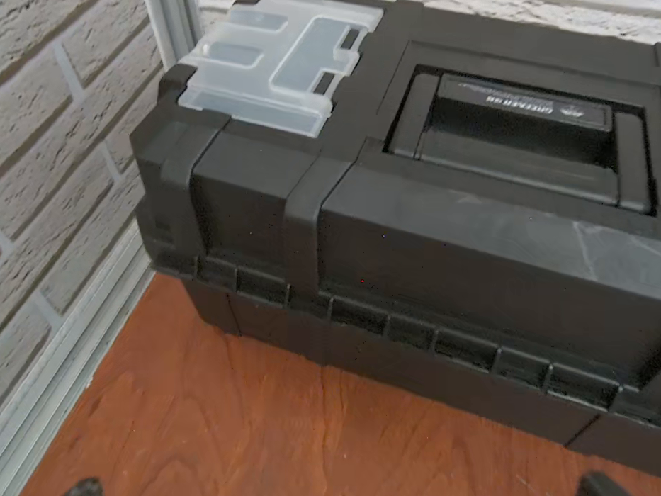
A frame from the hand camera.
Please determine whether the surface at 214,46 is closer to the camera than the surface at 351,441.
Yep

how far away is the surface at 19,125 from the camera in this shot
Report lengths in centimeters.
34.3

Tell me the distance from the camera to the surface at 117,171. Report lengths in centimeters.
45.7

What's the depth of the surface at 37,207 in this frame (centimeters)?
38.0

the depth at the surface at 629,396 (centimeters)?
23.5

